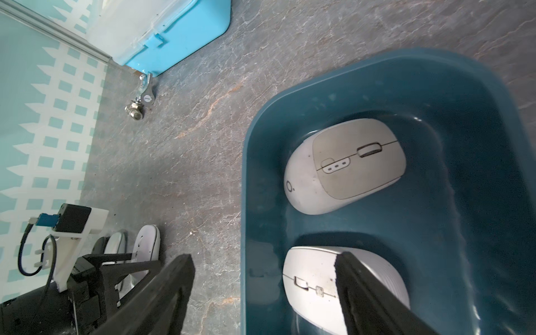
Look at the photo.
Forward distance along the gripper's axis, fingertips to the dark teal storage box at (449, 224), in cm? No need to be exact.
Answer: 4 cm
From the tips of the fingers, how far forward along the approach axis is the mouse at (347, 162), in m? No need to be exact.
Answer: 0.07 m
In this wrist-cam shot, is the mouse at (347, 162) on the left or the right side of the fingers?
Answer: Right
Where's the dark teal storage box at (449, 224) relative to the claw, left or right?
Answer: Right
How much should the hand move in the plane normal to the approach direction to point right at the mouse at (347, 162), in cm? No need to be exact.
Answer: 6 cm right; 2 cm up
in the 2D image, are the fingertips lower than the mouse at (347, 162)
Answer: Yes
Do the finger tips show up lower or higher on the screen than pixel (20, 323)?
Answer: Higher
